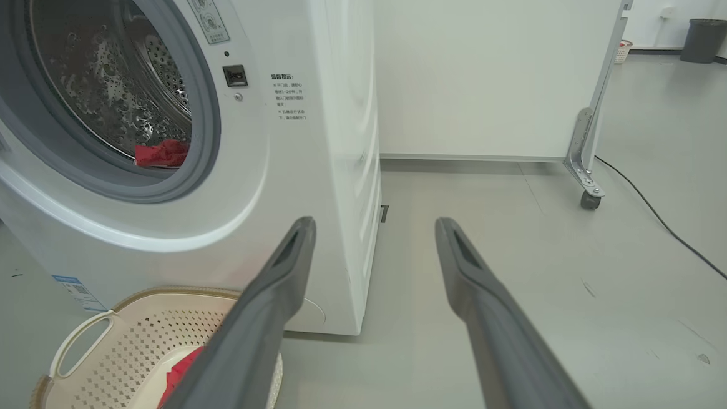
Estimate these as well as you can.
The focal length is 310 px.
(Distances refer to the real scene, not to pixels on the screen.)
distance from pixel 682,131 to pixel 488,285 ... 164.7 cm
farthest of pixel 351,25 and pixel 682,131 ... pixel 682,131
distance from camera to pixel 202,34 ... 27.7 cm
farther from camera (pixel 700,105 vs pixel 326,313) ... pixel 700,105
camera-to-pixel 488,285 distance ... 7.8 cm
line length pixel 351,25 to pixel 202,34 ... 18.7 cm
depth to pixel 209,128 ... 33.3 cm
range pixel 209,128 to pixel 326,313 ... 31.9 cm
